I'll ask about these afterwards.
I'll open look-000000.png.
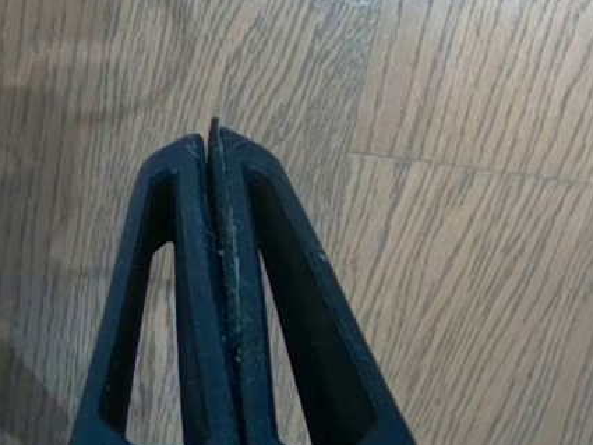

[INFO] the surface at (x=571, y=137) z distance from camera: 476 mm.
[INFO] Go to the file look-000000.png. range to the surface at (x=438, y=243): 497 mm.
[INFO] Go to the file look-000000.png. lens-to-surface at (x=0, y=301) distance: 478 mm.
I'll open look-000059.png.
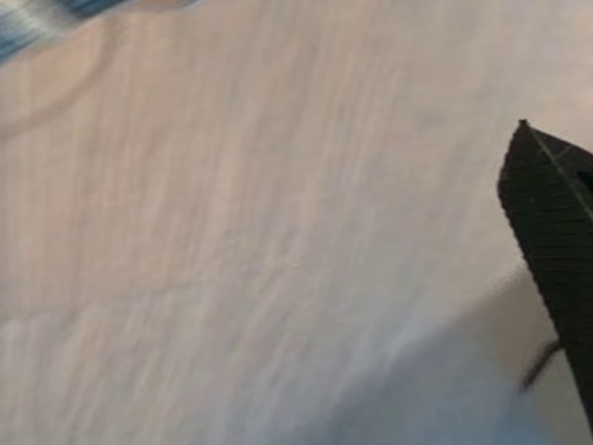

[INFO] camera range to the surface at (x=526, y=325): 545 mm.
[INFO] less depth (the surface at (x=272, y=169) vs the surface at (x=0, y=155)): The surface at (x=0, y=155).
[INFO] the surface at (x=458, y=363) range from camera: 543 mm.
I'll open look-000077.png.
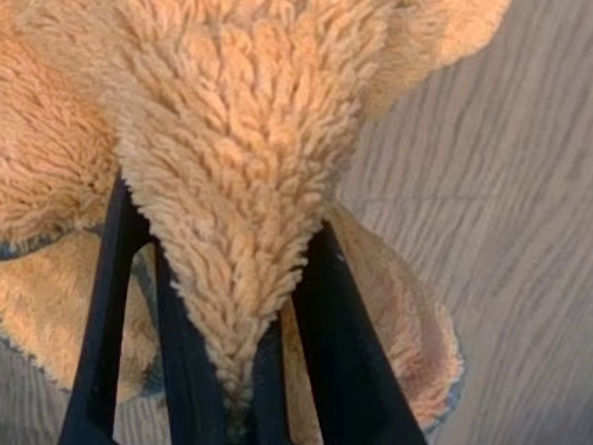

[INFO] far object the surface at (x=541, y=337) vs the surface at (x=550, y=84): The surface at (x=541, y=337).
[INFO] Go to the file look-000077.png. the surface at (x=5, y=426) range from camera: 470 mm.
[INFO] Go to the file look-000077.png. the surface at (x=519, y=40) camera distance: 377 mm.
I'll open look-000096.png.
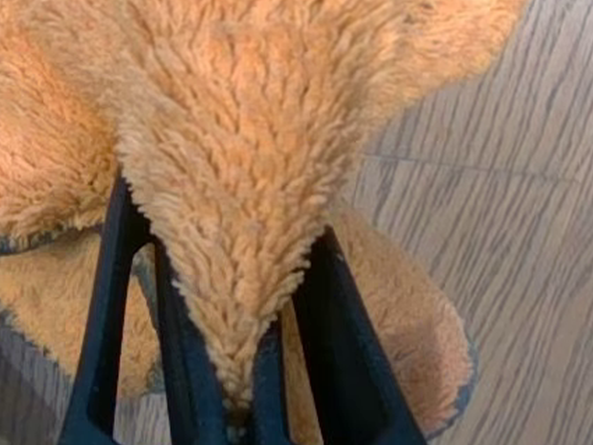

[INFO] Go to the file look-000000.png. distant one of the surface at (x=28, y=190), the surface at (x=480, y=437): The surface at (x=480, y=437).
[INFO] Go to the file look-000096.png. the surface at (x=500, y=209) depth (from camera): 491 mm.
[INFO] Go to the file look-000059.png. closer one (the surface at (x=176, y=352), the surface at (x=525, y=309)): The surface at (x=176, y=352).
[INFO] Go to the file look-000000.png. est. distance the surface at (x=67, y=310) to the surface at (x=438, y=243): 204 mm.
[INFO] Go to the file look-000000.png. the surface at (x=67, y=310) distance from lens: 486 mm.
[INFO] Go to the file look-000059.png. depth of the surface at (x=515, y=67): 375 mm.
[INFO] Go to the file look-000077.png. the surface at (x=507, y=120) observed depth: 402 mm.
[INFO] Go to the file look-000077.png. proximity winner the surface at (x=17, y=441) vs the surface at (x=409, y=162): The surface at (x=409, y=162).
